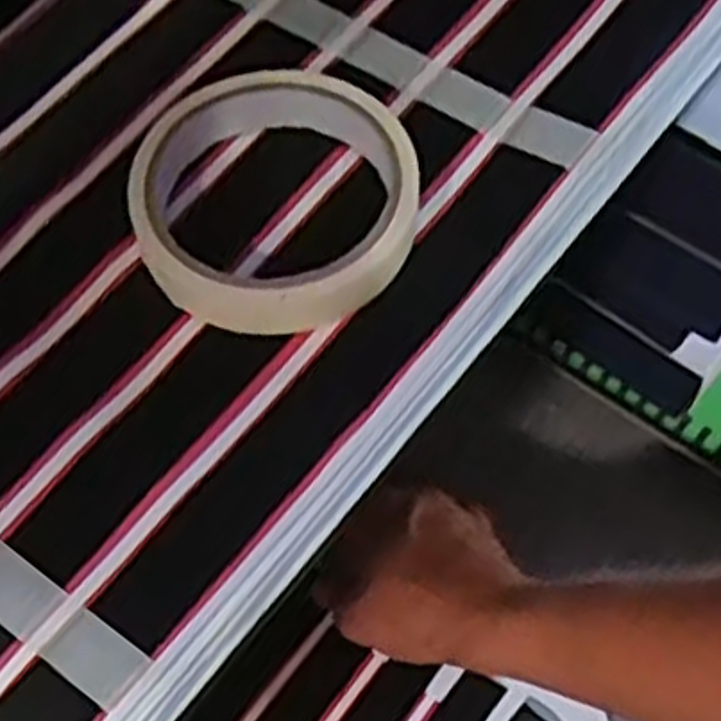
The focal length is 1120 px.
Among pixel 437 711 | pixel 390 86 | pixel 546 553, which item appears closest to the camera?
pixel 390 86

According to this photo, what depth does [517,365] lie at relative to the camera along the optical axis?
26.88 inches

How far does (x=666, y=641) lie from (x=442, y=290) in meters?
0.174

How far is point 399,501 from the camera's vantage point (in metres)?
0.575

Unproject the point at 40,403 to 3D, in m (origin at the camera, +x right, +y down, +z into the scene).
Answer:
(-0.165, 0.022, 0.570)

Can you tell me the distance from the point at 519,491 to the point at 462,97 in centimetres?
33.3

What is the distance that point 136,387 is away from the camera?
0.357 meters

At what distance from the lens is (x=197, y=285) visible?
352mm

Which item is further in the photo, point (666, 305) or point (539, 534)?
point (539, 534)

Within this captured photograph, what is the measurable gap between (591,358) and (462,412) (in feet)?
0.271

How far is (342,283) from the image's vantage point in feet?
1.158

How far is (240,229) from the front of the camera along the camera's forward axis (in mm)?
564

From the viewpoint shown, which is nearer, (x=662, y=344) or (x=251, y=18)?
(x=251, y=18)

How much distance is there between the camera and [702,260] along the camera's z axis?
0.510 meters

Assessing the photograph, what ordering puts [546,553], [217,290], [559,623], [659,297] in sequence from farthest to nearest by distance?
[546,553] → [659,297] → [559,623] → [217,290]

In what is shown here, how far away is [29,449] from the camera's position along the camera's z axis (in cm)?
56.9

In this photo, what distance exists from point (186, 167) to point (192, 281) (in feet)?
0.200

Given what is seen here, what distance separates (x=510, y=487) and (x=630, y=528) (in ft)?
0.241

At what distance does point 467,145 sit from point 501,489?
0.330 m

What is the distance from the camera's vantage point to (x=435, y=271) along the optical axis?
498mm

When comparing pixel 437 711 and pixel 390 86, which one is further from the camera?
pixel 437 711

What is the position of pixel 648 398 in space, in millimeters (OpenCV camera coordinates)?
(163, 22, 652)

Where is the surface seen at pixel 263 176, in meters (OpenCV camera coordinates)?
(-0.048, -0.090, 0.560)
